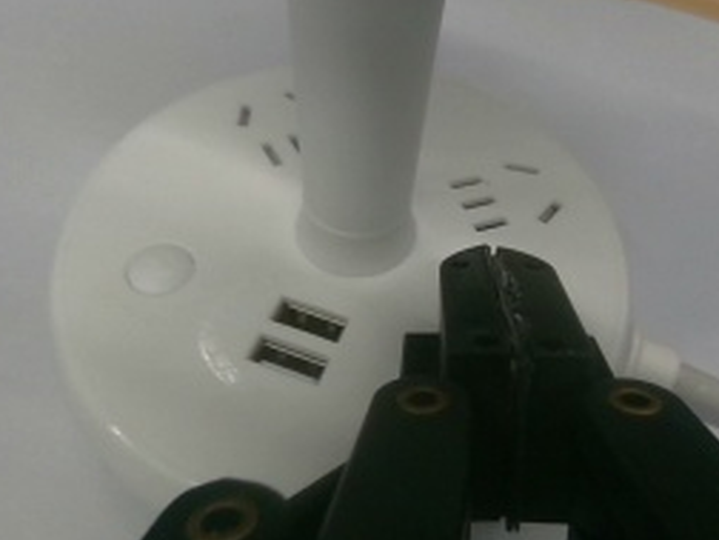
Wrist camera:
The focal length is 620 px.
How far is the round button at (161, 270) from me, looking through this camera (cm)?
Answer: 12.2 centimeters
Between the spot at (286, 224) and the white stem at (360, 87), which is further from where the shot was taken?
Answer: The spot at (286, 224)
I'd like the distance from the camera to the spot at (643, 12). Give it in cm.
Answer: 24.1 centimeters
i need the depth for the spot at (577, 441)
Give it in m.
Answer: 0.071 meters
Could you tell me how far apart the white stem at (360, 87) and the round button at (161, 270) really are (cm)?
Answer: 5.6 centimeters
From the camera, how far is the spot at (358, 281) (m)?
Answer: 0.121 meters
